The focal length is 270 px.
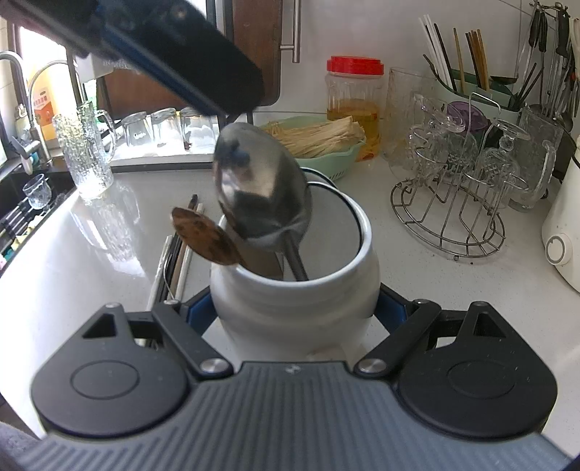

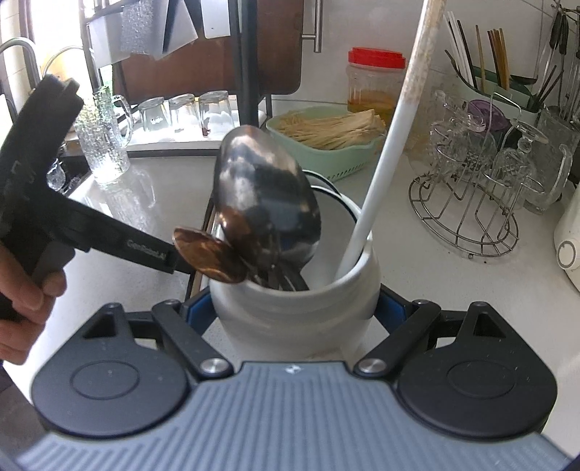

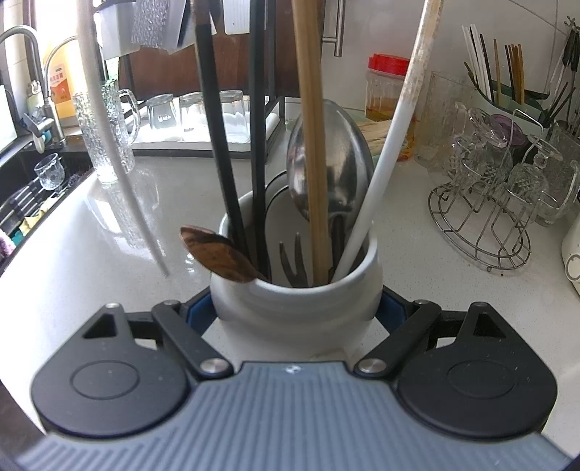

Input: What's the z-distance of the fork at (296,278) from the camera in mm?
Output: roughly 101 millimeters
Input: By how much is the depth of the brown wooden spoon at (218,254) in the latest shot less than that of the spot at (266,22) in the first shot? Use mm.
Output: 256 millimeters
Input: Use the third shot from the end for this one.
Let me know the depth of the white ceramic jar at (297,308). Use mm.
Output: roughly 84 millimeters
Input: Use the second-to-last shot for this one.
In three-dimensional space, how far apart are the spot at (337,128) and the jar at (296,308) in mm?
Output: roughly 283 millimeters
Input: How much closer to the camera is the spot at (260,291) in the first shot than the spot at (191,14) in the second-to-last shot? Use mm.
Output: 193 millimeters
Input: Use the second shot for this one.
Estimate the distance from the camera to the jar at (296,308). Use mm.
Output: roughly 79 millimeters
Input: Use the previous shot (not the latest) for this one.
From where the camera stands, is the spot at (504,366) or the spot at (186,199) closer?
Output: the spot at (504,366)
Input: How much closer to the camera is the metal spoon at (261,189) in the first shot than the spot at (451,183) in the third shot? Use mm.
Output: 272 millimeters
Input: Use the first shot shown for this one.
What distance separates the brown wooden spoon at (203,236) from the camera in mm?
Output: roughly 84 millimeters
